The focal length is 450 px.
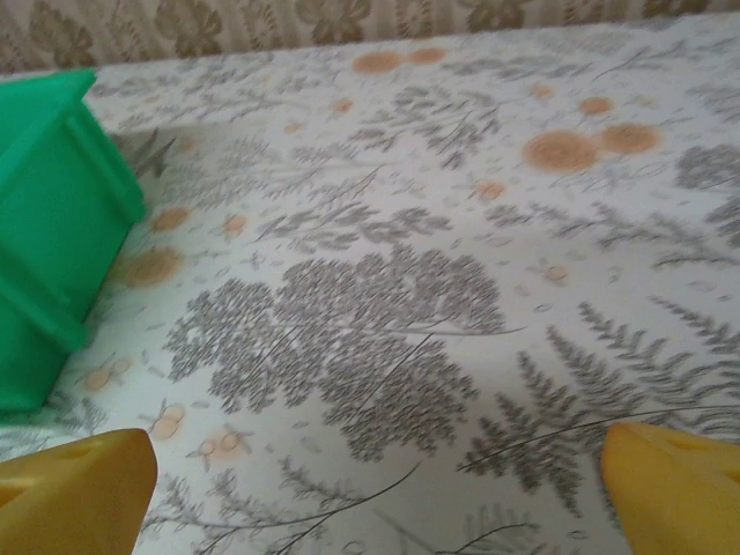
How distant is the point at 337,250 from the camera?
0.237 m

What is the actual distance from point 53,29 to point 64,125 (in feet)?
1.099

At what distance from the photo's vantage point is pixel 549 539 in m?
0.142

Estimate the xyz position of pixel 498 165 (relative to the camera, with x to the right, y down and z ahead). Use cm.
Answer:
(7.3, -6.5, 26.3)

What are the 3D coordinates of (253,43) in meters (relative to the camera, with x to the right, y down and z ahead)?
(-0.115, -0.224, 0.430)

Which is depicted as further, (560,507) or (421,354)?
(421,354)

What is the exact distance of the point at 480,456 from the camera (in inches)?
6.34

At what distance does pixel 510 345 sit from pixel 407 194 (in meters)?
0.109

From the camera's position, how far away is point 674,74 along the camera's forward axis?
0.980 feet

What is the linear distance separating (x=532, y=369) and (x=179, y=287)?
0.581 ft

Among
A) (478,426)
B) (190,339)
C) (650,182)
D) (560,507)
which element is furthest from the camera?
(650,182)

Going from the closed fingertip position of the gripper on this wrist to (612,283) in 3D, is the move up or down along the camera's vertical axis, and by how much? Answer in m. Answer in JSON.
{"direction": "up", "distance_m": 0.033}

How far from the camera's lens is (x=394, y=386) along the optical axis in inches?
7.20

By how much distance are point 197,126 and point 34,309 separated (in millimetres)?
205

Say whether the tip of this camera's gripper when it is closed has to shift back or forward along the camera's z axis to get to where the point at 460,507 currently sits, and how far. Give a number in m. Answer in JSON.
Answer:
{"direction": "forward", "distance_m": 0.058}

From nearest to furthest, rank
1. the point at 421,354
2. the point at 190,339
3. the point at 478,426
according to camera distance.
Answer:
the point at 478,426
the point at 421,354
the point at 190,339

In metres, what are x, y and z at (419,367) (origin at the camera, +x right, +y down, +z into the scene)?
(0.019, 0.037, 0.187)

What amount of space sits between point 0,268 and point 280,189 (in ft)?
0.480

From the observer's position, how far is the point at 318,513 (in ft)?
0.512

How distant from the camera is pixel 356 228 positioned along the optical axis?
0.246m

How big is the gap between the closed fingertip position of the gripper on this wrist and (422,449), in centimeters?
7.9

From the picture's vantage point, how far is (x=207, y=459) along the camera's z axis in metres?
0.174

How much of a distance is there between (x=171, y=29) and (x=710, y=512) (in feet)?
1.691

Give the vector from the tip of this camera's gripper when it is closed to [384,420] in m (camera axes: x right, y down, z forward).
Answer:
(0.003, 0.020, 0.081)

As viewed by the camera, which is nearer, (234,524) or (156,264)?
(234,524)

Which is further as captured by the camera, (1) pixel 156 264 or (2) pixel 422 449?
(1) pixel 156 264

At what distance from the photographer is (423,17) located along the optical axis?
0.392 m
